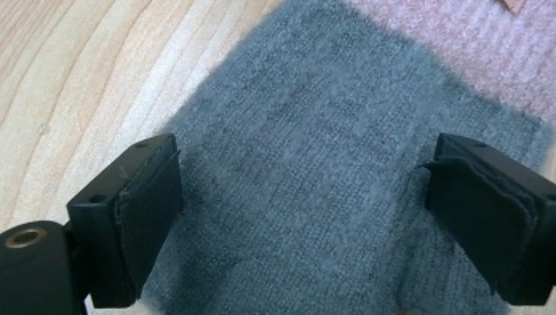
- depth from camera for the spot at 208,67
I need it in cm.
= 13.2
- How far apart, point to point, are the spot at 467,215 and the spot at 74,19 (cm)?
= 15.5
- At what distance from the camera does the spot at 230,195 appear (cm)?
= 9.9
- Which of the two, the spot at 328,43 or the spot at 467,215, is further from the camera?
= spot at 328,43
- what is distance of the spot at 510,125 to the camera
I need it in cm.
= 10.6
